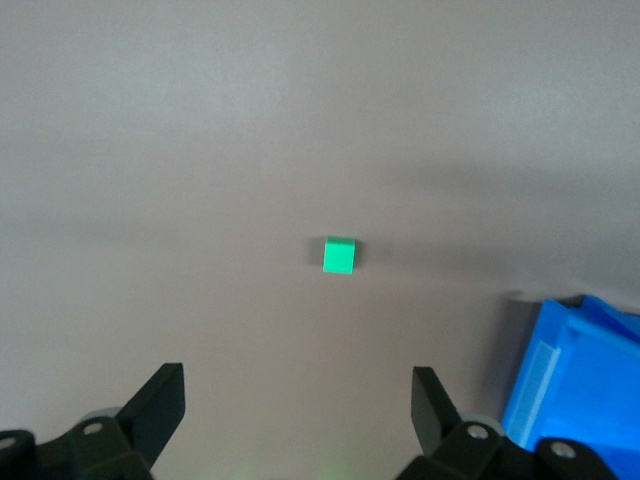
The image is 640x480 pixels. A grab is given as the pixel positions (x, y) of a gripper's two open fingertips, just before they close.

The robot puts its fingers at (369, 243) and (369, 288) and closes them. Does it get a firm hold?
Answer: No

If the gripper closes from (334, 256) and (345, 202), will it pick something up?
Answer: No

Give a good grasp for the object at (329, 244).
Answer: [[317, 251], [362, 253]]

